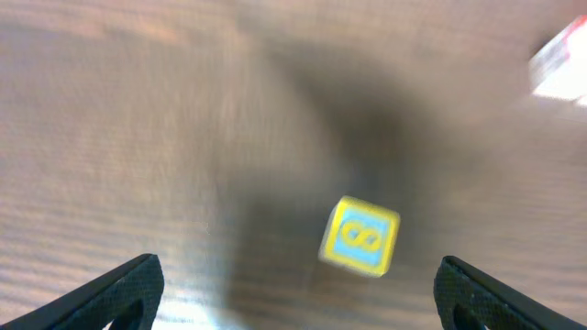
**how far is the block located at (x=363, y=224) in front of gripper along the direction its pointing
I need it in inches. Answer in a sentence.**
The approach depth from the fingertips to the block located at (x=363, y=224) is about 2.0 inches.

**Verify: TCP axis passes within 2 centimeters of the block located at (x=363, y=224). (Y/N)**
N

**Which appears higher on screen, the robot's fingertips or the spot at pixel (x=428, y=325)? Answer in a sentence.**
In the image, the robot's fingertips appear higher than the spot at pixel (x=428, y=325).

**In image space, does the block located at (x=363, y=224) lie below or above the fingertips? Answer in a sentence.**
In the 2D image, the block located at (x=363, y=224) is above the fingertips.

